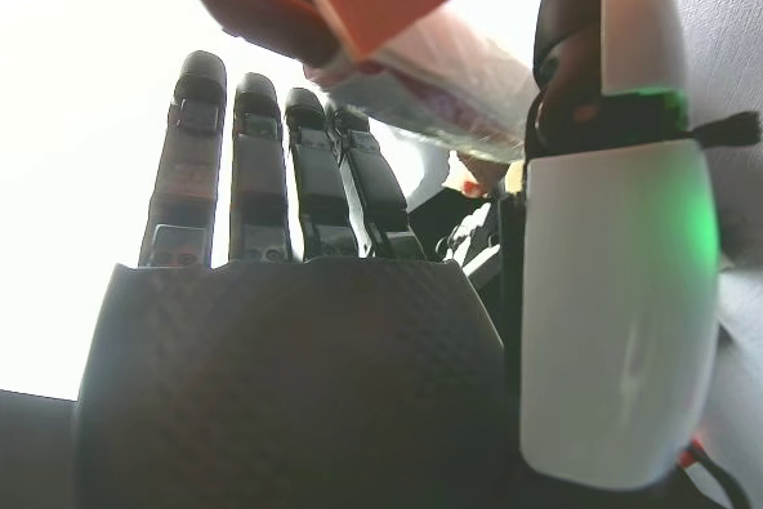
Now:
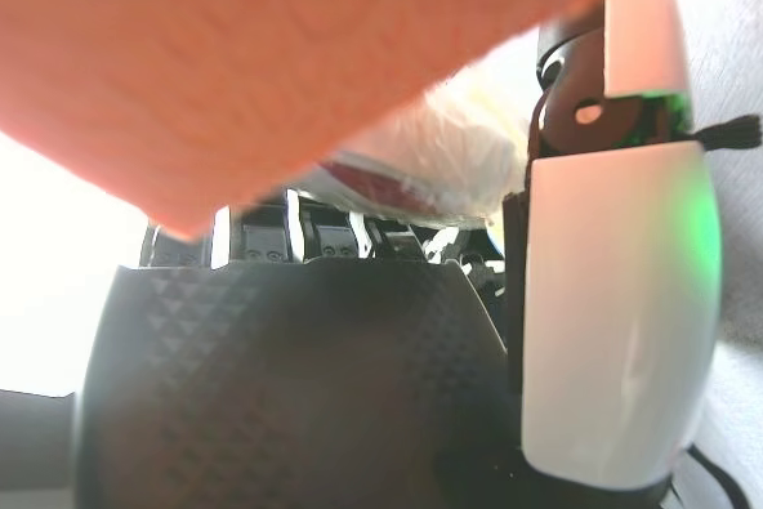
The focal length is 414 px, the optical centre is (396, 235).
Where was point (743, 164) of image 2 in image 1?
[742, 83]
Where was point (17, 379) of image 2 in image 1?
[61, 387]
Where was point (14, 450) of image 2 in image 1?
[51, 468]
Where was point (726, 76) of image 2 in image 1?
[719, 6]
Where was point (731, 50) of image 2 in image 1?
out of view
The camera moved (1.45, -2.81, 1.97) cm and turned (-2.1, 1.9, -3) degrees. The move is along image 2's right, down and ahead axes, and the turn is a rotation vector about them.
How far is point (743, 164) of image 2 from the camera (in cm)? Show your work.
Same point in image 1: (742, 83)
Lens distortion: too large to triangulate
Depth: about 10.8 cm
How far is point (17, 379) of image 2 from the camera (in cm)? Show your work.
Same point in image 1: (61, 387)
Lens distortion: too large to triangulate
Depth: about 55.7 cm
